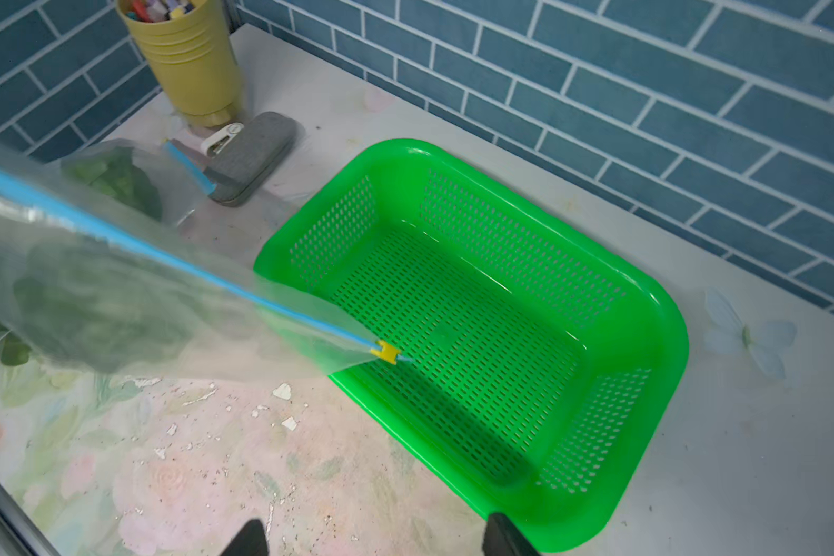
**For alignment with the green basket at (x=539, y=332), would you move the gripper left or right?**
right

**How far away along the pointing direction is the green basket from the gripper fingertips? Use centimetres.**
approx. 32.2 cm

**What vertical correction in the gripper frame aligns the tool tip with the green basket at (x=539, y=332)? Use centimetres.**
down: 10.9 cm

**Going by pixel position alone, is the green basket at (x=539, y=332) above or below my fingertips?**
above

